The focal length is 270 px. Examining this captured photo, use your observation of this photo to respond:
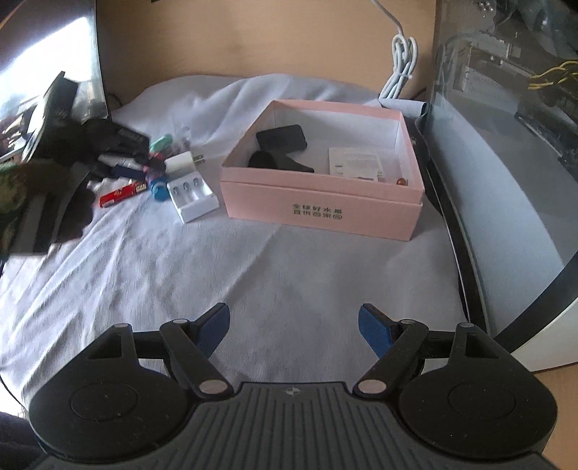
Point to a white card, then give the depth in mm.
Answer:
(355, 163), 319 mm

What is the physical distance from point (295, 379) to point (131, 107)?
1.724ft

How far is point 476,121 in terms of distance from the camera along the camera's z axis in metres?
0.21

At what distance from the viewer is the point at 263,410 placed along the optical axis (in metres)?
0.05

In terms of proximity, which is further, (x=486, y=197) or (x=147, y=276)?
(x=147, y=276)

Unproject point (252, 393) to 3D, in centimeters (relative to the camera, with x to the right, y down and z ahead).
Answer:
(-0.9, 3.3, 5.3)

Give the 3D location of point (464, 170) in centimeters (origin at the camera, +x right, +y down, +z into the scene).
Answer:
(18.3, -7.9, 23.6)

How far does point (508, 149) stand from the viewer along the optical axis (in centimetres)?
15.4

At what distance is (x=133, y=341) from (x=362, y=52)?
0.48 meters

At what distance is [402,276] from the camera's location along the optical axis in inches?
9.42

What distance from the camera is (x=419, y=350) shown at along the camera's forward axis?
7.7 centimetres

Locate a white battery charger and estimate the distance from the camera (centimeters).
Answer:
(191,195), 32.7 centimeters

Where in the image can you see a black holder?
[281, 152]

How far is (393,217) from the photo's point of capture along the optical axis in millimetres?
250

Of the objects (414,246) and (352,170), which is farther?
(352,170)

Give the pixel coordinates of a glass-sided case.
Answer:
[505,145]

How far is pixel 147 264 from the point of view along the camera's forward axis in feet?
0.87

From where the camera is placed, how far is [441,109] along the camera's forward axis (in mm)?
291

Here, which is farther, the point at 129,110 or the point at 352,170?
the point at 129,110

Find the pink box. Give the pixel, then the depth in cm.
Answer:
(321, 206), 26.2 cm

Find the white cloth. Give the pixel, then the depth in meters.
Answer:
[253,268], 0.259 meters

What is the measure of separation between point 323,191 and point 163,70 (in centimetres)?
45.6

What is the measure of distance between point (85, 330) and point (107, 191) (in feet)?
0.79
